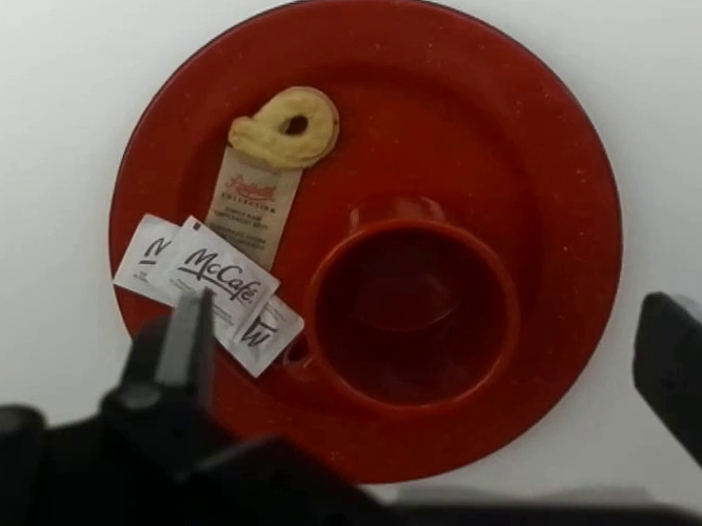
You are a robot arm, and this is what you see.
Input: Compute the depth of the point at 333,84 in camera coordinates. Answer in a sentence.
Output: The point at 333,84 lies at roughly 0.386m from the camera.
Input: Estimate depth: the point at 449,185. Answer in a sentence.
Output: Looking through the camera, the point at 449,185 is about 0.408m away.
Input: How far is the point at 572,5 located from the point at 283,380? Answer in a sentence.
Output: The 3D distance between the point at 572,5 and the point at 283,380 comes to 0.249m.
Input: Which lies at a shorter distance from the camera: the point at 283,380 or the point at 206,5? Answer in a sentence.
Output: Between the point at 283,380 and the point at 206,5, the one closer to the camera is the point at 206,5.
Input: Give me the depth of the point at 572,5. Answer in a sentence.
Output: In camera coordinates, the point at 572,5 has a depth of 0.383m.
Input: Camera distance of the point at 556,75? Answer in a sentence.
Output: The camera is separated from the point at 556,75 by 0.372m.
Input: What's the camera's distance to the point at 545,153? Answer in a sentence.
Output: The camera depth at the point at 545,153 is 0.389m.
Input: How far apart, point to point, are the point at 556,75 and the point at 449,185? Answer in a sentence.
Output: The straight-line distance between the point at 556,75 and the point at 449,185 is 0.075m.
